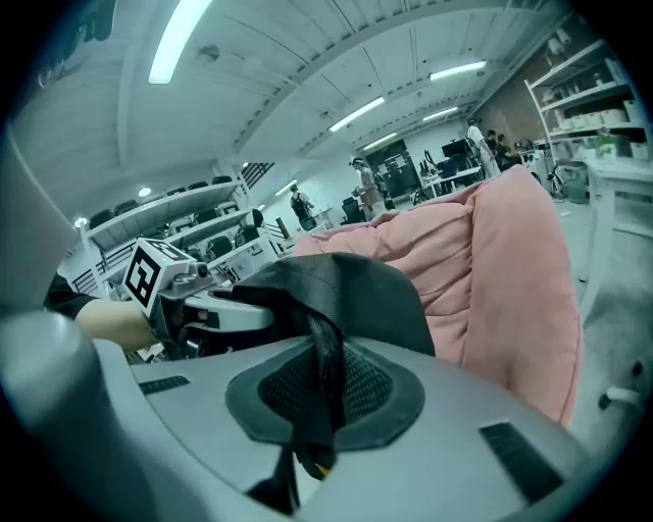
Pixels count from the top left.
Query: distance from camera to the point at (207, 187)? Answer in a sentence.
Result: It's roughly 153 cm from the lens.
Query: At what distance from the camera does the point at (255, 251) appear? Answer in a sentence.
Result: The camera is 209 cm from the point at (255, 251).
Query: Out of the point at (366, 195) and the point at (193, 239), which is closer in? Answer in a sentence.
Result: It looks like the point at (193, 239) is nearer.
